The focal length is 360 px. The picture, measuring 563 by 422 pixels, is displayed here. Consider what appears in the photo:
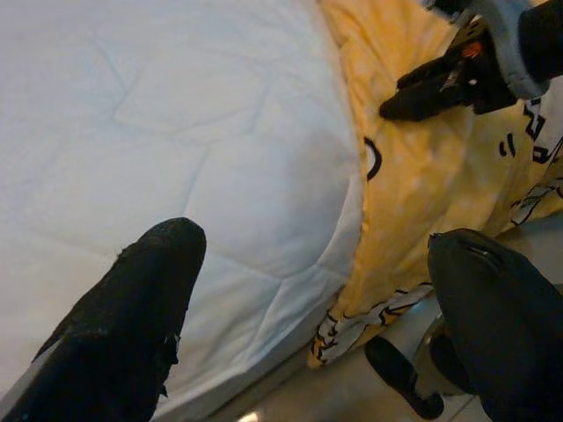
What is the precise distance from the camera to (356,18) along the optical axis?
360 millimetres

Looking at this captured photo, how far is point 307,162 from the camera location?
0.947 feet

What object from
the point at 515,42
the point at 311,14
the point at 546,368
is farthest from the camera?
the point at 311,14

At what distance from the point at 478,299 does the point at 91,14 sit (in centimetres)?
44.2

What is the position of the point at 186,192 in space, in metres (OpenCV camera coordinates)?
(-0.075, -0.014, 0.268)

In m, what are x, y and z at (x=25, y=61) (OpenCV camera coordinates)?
(-0.244, -0.140, 0.335)

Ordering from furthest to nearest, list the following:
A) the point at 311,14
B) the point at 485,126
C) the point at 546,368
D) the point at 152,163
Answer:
the point at 311,14 → the point at 485,126 → the point at 152,163 → the point at 546,368

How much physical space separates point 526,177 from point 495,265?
355mm

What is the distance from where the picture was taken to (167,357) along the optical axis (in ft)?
0.247

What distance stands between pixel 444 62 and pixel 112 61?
0.946ft

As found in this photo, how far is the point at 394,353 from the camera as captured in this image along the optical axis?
76.3 centimetres

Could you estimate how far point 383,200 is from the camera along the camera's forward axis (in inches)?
11.71

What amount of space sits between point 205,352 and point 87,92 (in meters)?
0.244

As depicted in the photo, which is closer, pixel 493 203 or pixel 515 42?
pixel 515 42

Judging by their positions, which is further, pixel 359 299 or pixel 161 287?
pixel 359 299

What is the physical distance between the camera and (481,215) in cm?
35.1

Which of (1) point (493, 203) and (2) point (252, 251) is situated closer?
(2) point (252, 251)

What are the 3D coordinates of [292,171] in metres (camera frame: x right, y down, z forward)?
(0.005, -0.030, 0.284)

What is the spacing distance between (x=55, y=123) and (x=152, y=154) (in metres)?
0.092

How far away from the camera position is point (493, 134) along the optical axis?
324mm

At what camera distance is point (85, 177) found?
10.63 inches

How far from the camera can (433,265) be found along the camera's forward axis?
3.88 inches

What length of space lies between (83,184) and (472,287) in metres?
0.272
